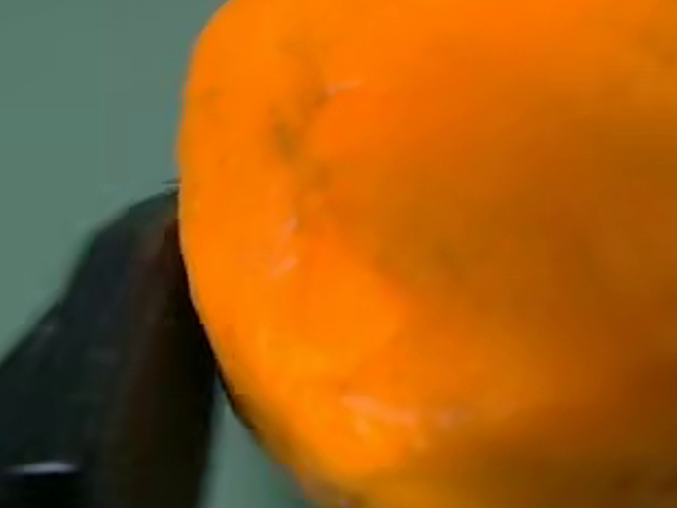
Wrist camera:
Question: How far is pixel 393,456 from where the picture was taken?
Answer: approximately 0.063 meters

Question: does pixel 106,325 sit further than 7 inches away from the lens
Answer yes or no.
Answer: no

